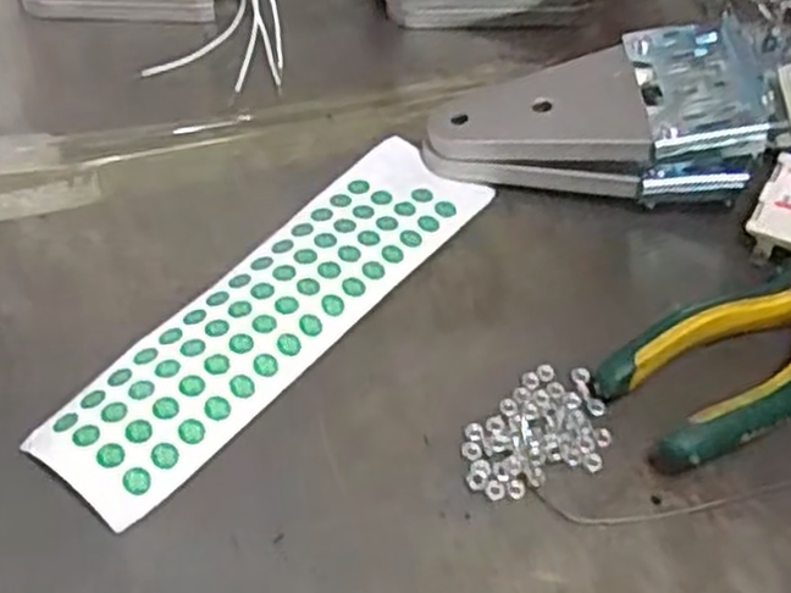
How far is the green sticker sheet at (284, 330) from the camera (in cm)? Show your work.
Endpoints: (73, 491), (439, 175)
True size ~ 19.5 cm
Size in the image = sqrt((439 - 73)**2 + (491 - 175)**2) = 484 px
Focal length ~ 910 px
Distance = focal length * true size / size in the image = 910 * 19.5 / 484 = 36.7 cm
